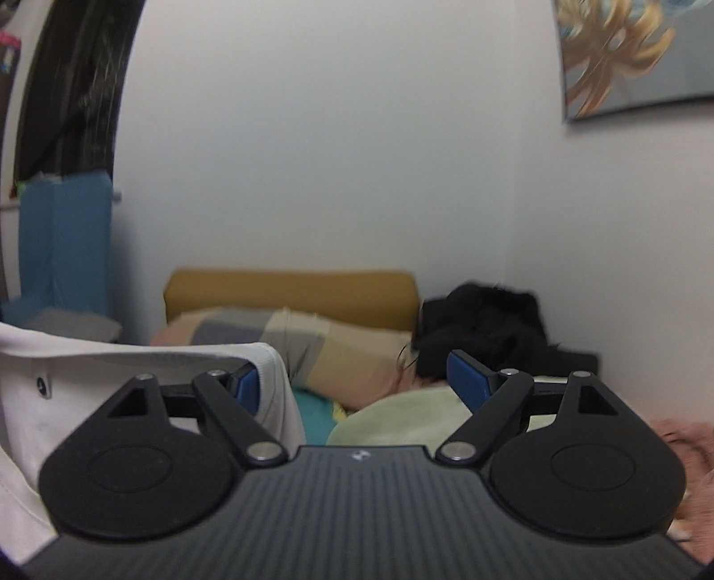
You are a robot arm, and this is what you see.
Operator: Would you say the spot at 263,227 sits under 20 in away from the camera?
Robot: No.
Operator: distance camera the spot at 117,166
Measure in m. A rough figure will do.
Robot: 1.00 m.
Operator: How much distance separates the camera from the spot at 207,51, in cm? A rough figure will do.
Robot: 95 cm.
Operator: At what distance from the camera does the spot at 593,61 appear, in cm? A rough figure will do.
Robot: 58 cm.
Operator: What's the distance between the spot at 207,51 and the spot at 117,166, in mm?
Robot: 572 mm.
